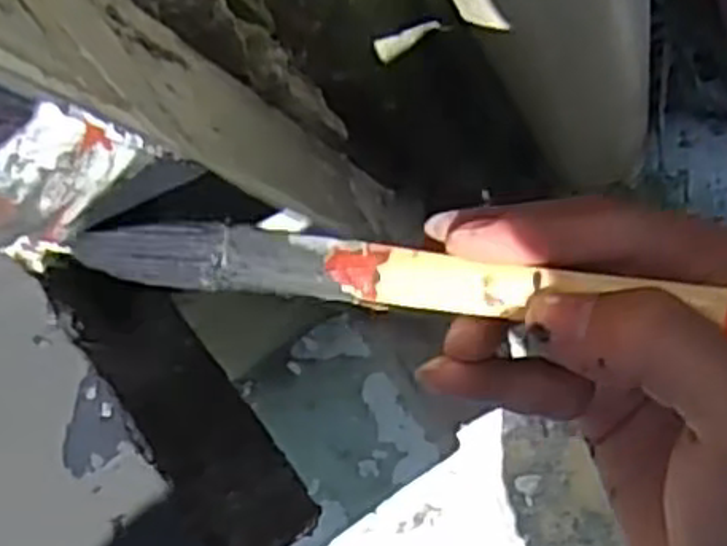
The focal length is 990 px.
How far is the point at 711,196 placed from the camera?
91.6 centimetres

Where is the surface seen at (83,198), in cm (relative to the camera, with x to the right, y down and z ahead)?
(-6.5, -1.7, 24.1)

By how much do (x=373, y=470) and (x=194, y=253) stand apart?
28.7 centimetres

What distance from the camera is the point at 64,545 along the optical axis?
0.23m

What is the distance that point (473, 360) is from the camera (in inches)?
10.00

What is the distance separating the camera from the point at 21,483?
238mm

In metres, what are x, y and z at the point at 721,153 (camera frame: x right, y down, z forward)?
(0.333, -0.111, 0.910)

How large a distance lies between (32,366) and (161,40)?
0.13m

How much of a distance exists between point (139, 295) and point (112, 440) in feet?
0.23

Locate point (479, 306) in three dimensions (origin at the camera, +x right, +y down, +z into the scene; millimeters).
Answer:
(28, 8, 237)

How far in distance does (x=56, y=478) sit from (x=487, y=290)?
110 mm

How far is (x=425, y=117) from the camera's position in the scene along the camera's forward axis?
0.79 metres

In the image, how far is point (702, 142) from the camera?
914 mm

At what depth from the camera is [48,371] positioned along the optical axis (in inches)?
9.34

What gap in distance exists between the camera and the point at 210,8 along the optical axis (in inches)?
14.40

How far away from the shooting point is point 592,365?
0.22 m

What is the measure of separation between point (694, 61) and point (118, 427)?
0.81 m
